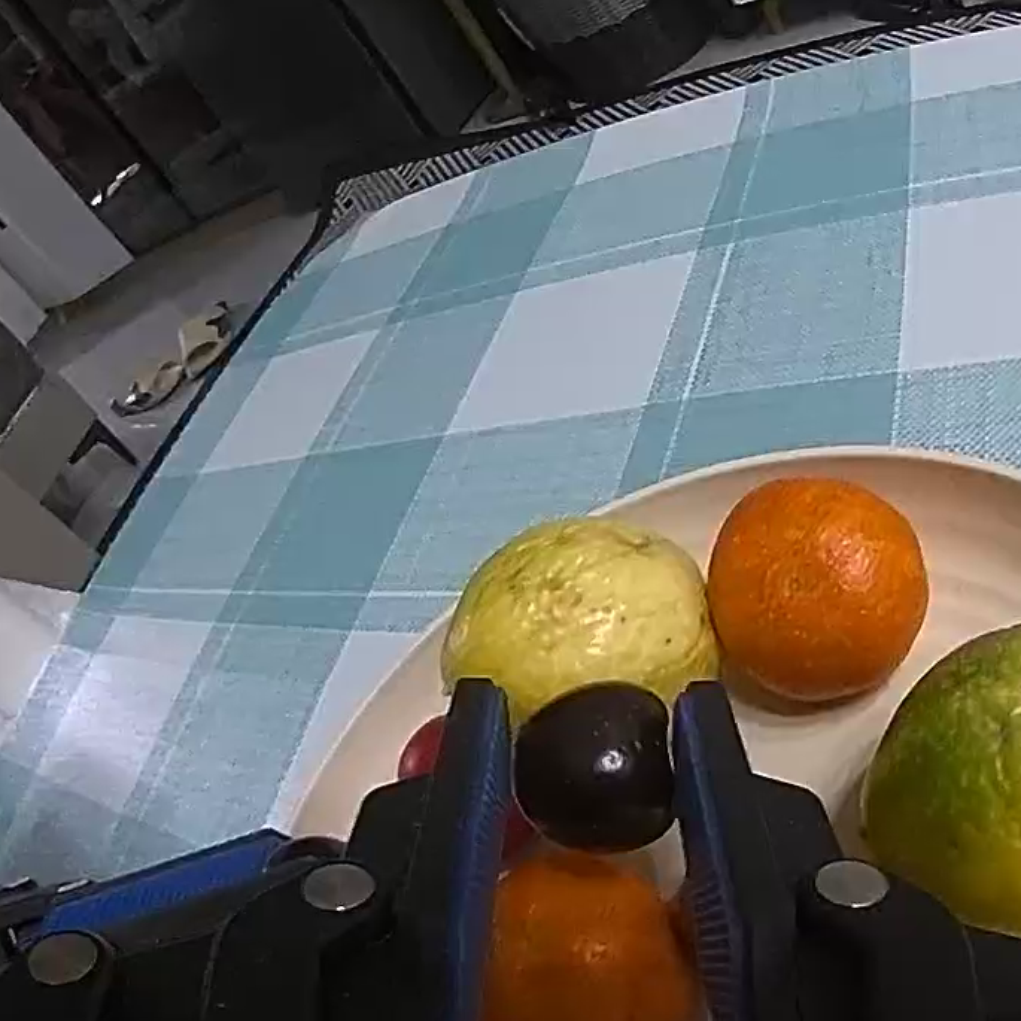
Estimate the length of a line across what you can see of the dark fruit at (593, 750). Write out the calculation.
Real span ≈ 2.4 cm
Endpoints: (593, 686), (593, 851)
Span in the image = 851 − 686 = 165 px
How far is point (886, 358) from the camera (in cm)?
23.0
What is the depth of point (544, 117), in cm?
174.5
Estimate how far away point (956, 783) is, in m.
0.107
